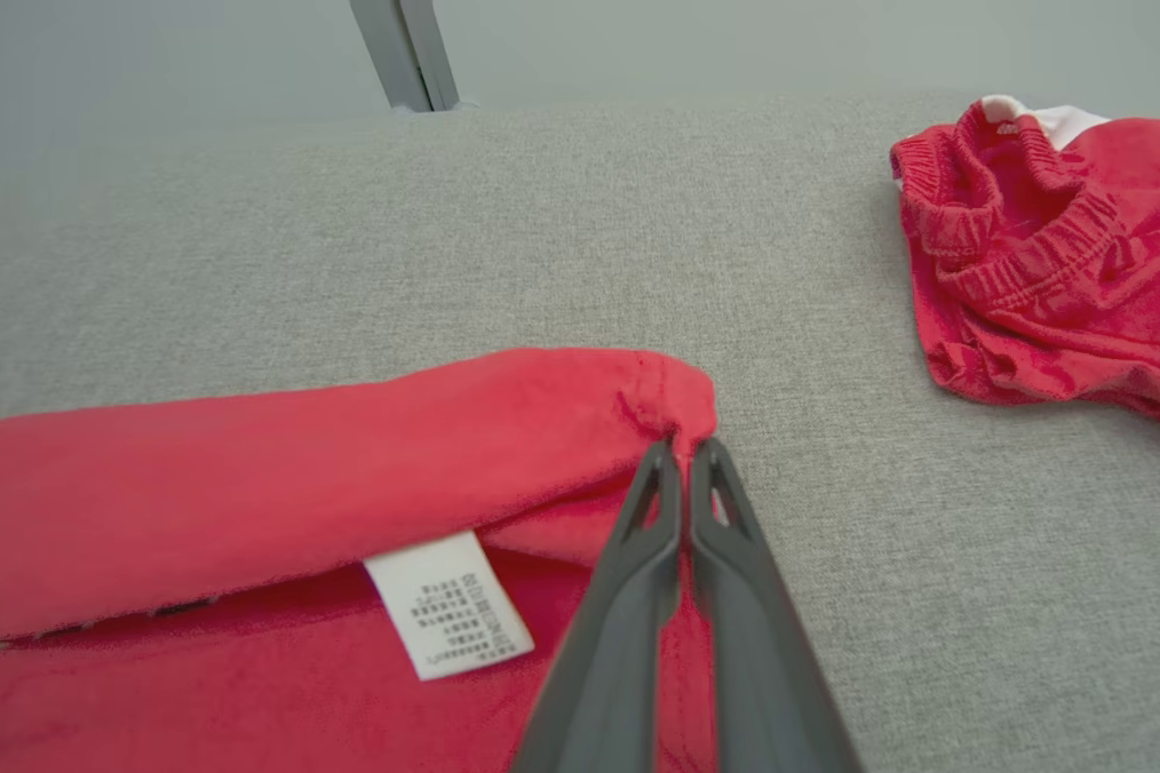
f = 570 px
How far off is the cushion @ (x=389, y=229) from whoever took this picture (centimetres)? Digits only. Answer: 24.6
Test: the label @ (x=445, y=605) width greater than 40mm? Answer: no
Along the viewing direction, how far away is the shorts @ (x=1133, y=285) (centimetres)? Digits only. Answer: 17.5
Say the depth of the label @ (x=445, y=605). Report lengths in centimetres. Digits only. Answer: 11.4
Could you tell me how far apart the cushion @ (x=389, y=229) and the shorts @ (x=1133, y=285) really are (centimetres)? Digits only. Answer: 28.0
